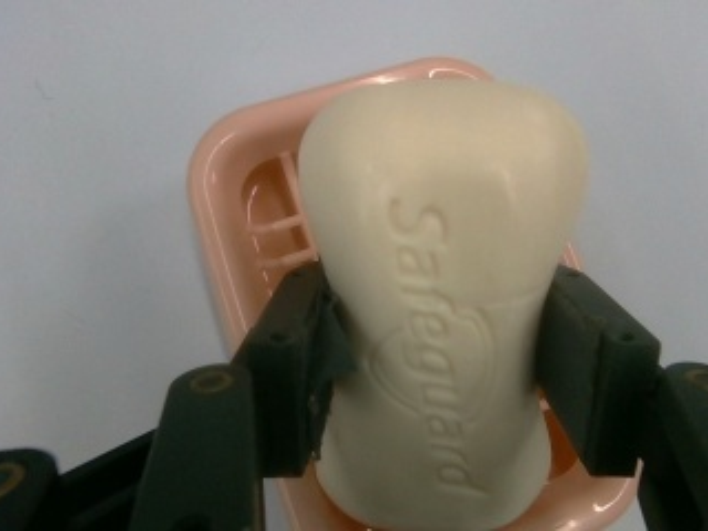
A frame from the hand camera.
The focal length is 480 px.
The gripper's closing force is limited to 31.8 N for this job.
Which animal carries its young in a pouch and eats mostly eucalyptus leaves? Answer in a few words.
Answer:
The koala
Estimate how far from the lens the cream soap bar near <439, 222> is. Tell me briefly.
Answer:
Roughly 7.5 cm from the viewpoint.
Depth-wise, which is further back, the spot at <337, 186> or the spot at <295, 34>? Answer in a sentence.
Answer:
The more distant is the spot at <295, 34>.
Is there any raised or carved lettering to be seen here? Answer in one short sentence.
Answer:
Yes, there is lettering on the held object.
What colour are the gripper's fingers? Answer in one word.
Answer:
Black
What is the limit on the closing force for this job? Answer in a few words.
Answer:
31.8 N
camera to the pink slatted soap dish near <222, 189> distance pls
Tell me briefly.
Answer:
Roughly 11.5 cm.
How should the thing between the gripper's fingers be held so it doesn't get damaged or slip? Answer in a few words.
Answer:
Gently but firmly, keeping it dry
